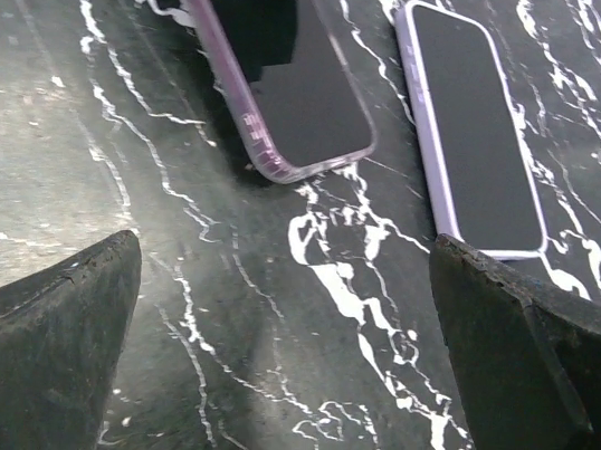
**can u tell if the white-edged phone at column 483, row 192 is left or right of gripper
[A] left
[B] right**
[B] right

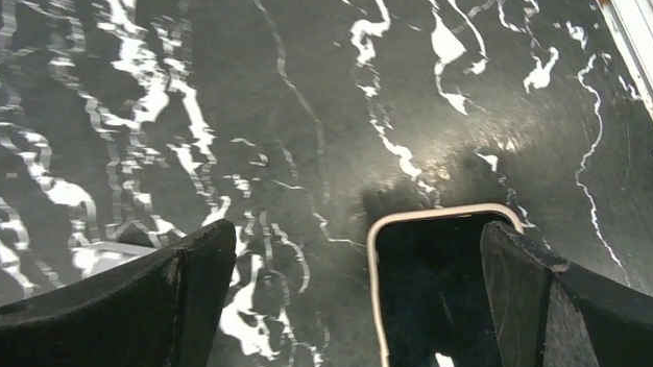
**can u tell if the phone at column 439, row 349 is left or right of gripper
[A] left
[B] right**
[B] right

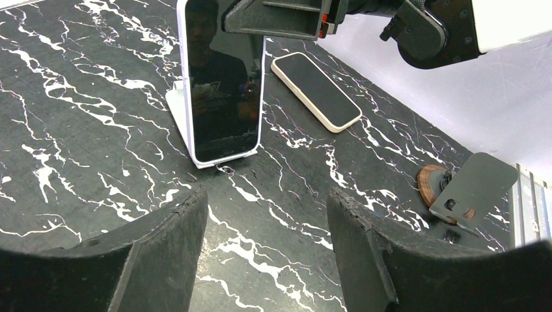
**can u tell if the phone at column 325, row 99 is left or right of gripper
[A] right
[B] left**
[A] right

